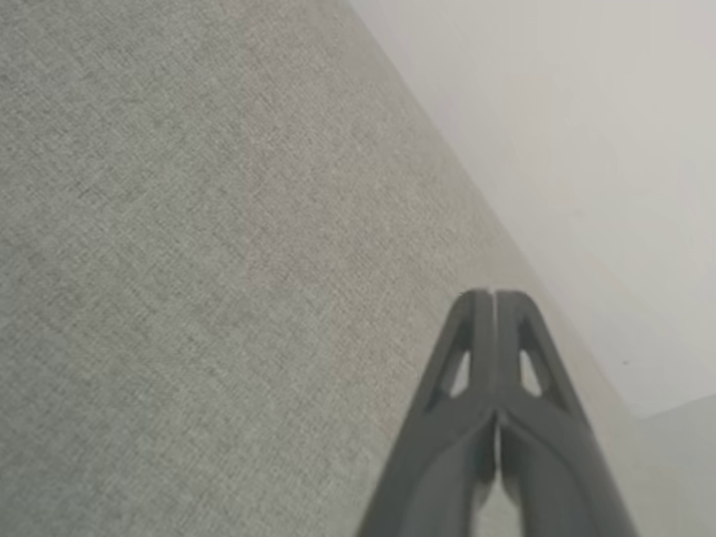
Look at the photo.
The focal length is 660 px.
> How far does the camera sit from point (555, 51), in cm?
About 63.5 centimeters from the camera.
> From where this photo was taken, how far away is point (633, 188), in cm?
Its depth is about 68.5 centimeters.
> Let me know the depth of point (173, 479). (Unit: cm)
Roughly 20.2 centimeters from the viewpoint.
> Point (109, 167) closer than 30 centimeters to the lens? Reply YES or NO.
YES
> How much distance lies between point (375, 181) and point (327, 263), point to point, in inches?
About 3.2 inches.
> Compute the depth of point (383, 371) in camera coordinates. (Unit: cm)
It's about 28.3 centimeters away.
